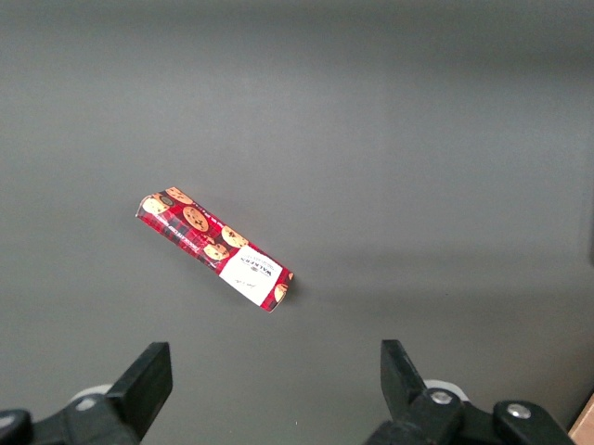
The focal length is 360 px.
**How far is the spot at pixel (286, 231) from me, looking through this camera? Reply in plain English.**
I'd estimate 21.7 inches.

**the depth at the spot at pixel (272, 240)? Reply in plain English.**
21.8 inches, roughly.

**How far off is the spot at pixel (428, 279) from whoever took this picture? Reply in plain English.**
22.3 inches from the camera.

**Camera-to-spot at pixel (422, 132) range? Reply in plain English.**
It's 20.7 inches away.

